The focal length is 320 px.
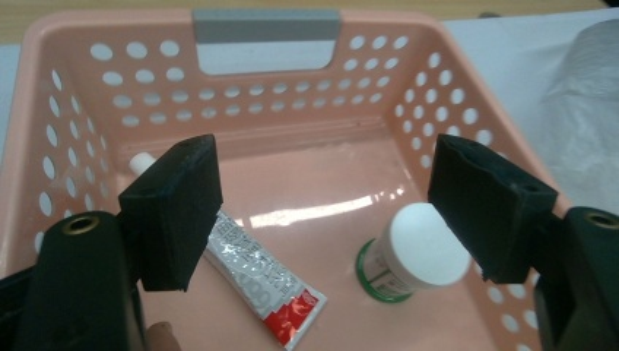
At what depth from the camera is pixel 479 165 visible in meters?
0.083

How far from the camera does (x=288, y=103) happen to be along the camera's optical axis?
0.213m

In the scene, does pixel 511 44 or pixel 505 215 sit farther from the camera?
pixel 511 44

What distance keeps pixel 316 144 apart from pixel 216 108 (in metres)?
0.073

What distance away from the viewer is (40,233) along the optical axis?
10.9 centimetres

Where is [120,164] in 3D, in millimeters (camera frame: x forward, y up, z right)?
(193, 7, -116)

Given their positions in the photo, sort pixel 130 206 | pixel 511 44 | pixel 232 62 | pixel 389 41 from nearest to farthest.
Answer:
1. pixel 130 206
2. pixel 389 41
3. pixel 232 62
4. pixel 511 44

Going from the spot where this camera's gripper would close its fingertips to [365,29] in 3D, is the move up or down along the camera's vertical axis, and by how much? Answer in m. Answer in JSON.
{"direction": "up", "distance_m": 0.080}

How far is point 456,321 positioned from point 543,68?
0.954 ft

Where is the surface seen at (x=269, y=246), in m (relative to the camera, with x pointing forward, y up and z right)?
(0.188, -0.042, -0.024)

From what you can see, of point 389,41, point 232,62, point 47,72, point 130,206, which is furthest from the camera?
point 232,62

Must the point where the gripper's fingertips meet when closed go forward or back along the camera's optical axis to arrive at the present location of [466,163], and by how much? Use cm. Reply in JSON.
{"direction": "back", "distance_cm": 2.0}

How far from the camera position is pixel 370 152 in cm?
23.6

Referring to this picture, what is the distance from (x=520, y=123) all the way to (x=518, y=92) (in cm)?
4.1

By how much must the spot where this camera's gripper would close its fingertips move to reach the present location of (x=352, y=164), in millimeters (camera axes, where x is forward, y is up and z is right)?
(120, 4, 26)

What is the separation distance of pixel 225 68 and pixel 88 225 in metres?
0.210

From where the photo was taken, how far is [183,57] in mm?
166

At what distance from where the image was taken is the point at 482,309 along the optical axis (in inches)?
7.32

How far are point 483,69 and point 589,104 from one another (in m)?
0.103

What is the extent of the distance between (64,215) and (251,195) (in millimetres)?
98

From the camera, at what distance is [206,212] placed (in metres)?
0.093

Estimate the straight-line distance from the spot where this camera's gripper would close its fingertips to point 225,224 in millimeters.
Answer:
88

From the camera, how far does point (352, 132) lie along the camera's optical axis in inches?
9.55

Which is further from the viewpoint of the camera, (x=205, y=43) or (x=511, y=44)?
(x=511, y=44)

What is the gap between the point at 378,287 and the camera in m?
0.174

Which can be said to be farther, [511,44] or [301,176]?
[511,44]

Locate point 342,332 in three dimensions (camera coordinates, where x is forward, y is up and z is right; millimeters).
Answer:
(172, -85, 18)
